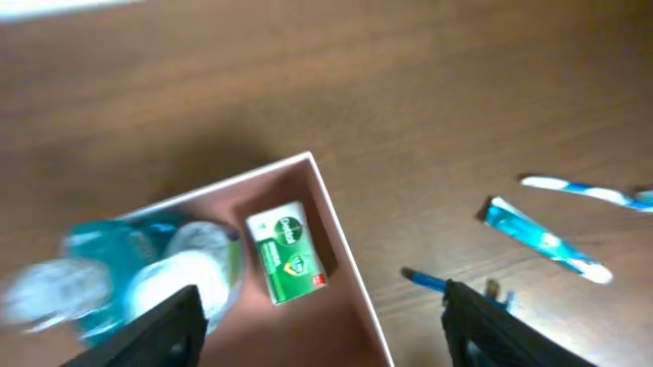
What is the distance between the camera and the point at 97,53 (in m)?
0.36

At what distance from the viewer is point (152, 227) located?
28.4 centimetres

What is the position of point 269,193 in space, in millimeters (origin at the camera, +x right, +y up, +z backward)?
(-62, -9, -355)

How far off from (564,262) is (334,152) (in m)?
0.28

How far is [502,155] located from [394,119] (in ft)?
0.45

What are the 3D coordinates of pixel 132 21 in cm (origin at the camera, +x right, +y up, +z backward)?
(-22.3, 18.5, -37.3)

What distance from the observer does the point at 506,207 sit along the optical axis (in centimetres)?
37.4

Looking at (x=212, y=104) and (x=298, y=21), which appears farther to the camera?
(x=298, y=21)

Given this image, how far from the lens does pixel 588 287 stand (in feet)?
1.24

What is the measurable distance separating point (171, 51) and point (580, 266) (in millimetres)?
513

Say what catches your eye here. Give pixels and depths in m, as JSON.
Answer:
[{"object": "soap box", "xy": [289, 254], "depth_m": 0.318}, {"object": "container", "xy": [337, 234], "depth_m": 0.277}]

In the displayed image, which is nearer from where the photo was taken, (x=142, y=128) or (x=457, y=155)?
(x=142, y=128)

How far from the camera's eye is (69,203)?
33.0cm

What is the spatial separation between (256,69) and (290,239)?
19.9cm

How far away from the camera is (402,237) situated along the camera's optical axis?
0.36 metres

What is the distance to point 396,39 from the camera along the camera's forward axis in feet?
1.33

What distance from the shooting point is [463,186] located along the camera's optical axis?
382 mm

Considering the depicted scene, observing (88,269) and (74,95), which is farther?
(74,95)
